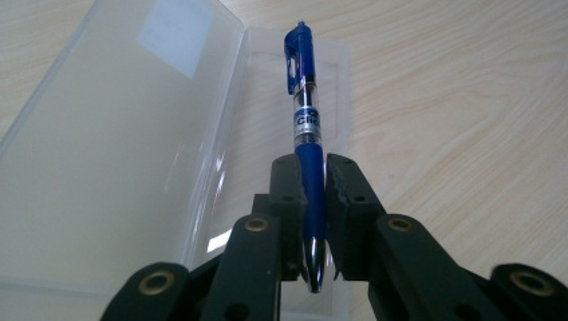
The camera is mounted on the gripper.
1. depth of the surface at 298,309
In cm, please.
13.8 centimetres
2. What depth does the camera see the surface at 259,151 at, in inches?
6.9 inches
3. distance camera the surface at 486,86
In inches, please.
8.9 inches
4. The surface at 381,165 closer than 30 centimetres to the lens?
yep
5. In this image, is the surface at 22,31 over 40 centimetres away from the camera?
nope
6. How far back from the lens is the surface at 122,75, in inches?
5.1 inches
